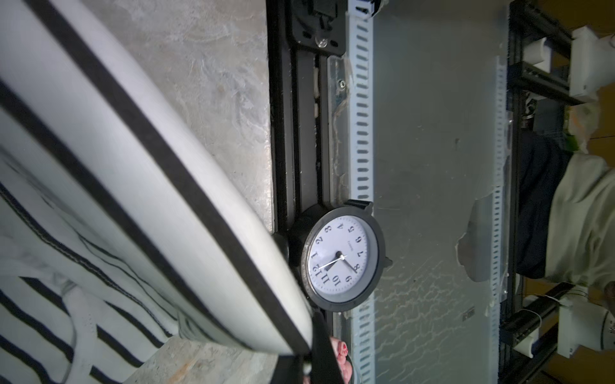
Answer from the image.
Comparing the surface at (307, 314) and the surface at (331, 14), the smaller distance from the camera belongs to the surface at (307, 314).
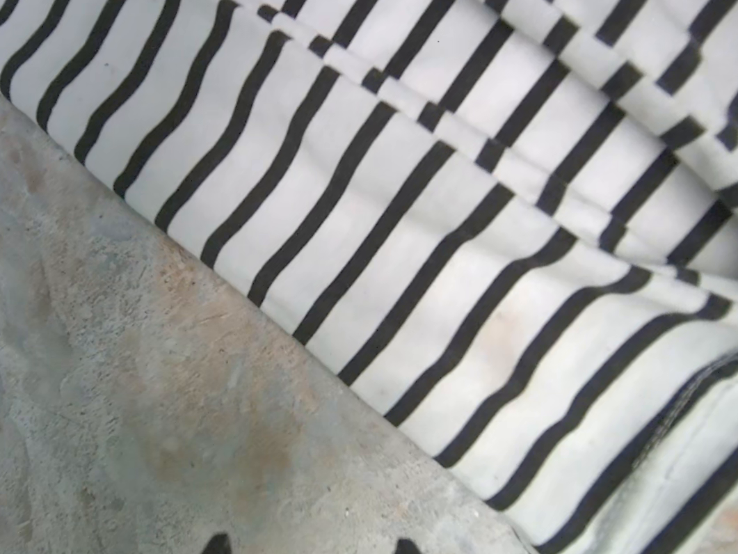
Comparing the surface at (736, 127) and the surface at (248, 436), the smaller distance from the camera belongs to the surface at (736, 127).
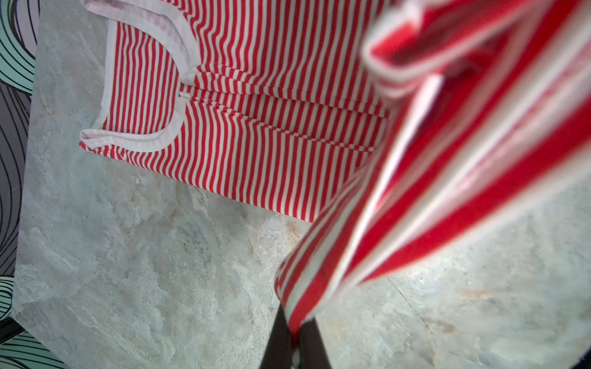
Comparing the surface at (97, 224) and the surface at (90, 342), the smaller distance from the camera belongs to the surface at (97, 224).
